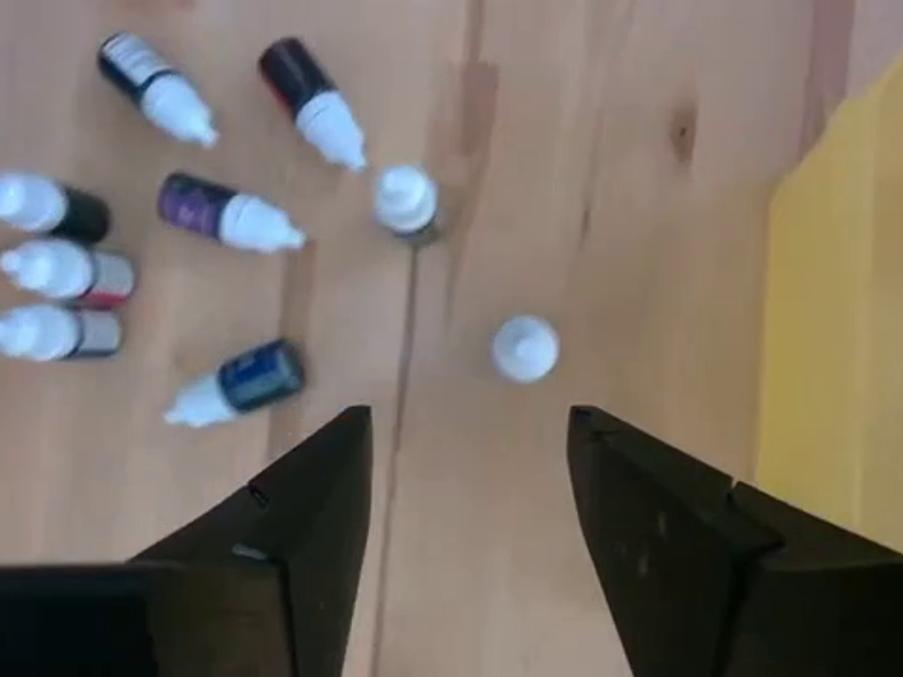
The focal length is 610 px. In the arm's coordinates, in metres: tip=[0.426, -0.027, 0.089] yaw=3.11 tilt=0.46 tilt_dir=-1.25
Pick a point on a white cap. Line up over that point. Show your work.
White cap: at (525, 348)
Spot straight below the gripper: (503, 411)
Error right in the picture ≈ 0.008 m
Error up in the picture ≈ 0.018 m
Picture right, in the arm's axes = (cos(yaw), sin(yaw)) = (cos(3.11), sin(3.11)) = (-1.000, 0.032)
Picture up, in the arm's axes = (-sin(yaw), cos(yaw)) = (-0.032, -1.000)
Move = error right · picture right + error up · picture up = 0.008 · (-1.000, 0.032) + 0.018 · (-0.032, -1.000) = (-0.009, -0.018) m
Target = tip + move = (0.426, -0.027) + (-0.009, -0.018) = (0.417, -0.045) m
Length of the move = √((-0.009)² + (-0.018)²) = 0.02012 m
Lined up before moving (within 0.02 m)? 0.02012 ≥ 0.02, so no
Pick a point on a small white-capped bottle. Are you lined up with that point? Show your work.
Small white-capped bottle: at (207, 207)
Spot straight below the gripper: (503, 411)
Error right in the picture ≈ -0.093 m
Error up in the picture ≈ 0.065 m
Picture right, in the arm's axes = (cos(yaw), sin(yaw)) = (cos(3.11), sin(3.11)) = (-1.000, 0.032)
Picture up, in the arm's axes = (-sin(yaw), cos(yaw)) = (-0.032, -1.000)
Move = error right · picture right + error up · picture up = -0.093 · (-1.000, 0.032) + 0.065 · (-0.032, -1.000) = (0.091, -0.068) m
Target = tip + move = (0.426, -0.027) + (0.091, -0.068) = (0.517, -0.095) m
Length of the move = √(0.091² + (-0.068)²) = 0.114 m
Lined up (within 0.02 m)? 0.114 ≥ 0.02, so no
